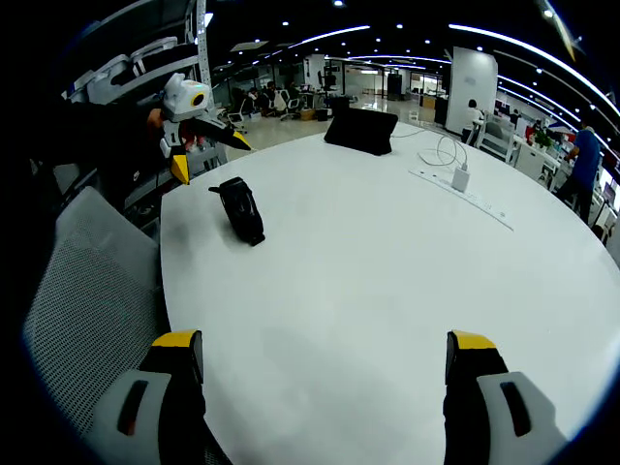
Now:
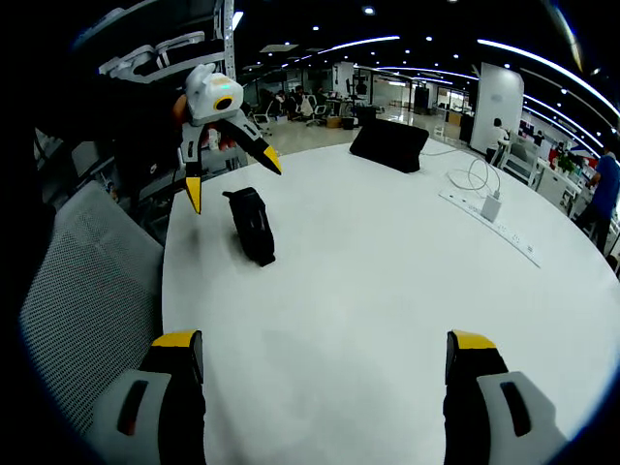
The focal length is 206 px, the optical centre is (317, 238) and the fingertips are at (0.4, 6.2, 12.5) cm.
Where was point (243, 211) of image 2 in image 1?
[233, 198]
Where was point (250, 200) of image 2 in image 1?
[237, 187]
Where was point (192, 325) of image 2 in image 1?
[192, 324]
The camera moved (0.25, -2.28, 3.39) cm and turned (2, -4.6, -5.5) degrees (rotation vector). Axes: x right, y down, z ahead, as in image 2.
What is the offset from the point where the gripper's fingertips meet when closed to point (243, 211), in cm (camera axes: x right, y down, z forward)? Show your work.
Match in image 1: (233, 198)
Lens distortion: too large to triangulate
Depth by eye ≈ 24.9 cm
Right of the camera ≈ -9.4 cm
Down from the camera ≈ -3.4 cm
Offset = (right, down, depth) - fingertips = (-9.4, -3.4, 24.9) - (0.4, 6.2, 12.5) = (-9.8, -9.6, 12.4) cm
Is that point where the fingertips would close? no
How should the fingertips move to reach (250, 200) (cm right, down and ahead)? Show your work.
Match in image 1: (237, 187)
Lens distortion: too large to triangulate
Depth by eye ≈ 25.4 cm
Right of the camera ≈ -8.7 cm
Down from the camera ≈ -4.9 cm
Offset = (right, down, depth) - fingertips = (-8.7, -4.9, 25.4) - (0.4, 6.2, 12.5) = (-9.1, -11.1, 12.9) cm
Is that point where the fingertips would close? no
